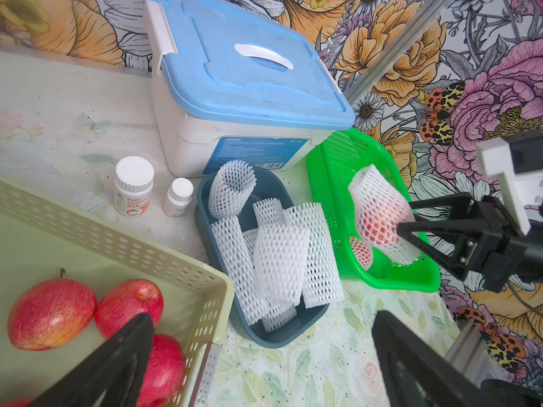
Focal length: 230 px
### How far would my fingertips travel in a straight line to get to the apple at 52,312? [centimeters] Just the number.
22.3

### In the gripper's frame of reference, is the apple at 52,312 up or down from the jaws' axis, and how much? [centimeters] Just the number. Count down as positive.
9.0

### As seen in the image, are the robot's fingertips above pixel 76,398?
yes

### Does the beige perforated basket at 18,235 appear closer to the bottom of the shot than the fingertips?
no

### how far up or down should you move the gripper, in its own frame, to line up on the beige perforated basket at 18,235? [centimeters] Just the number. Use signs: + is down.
6.4

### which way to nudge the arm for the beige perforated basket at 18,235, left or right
left

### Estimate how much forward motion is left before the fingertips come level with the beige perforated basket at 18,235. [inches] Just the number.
5.9

